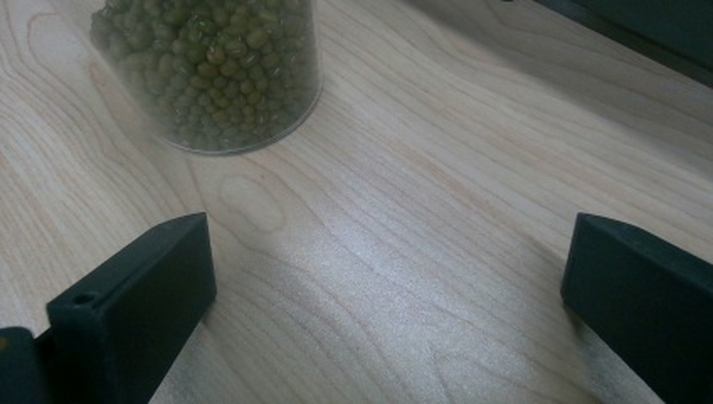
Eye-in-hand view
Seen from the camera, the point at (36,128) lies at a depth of 12.4 centimeters.
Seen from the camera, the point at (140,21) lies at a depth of 8.0 centimeters.
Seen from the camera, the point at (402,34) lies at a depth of 13.7 centimeters.
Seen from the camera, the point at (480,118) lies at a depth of 11.8 centimeters.
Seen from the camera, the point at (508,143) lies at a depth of 11.3 centimeters.
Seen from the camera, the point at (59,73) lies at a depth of 13.5 centimeters.
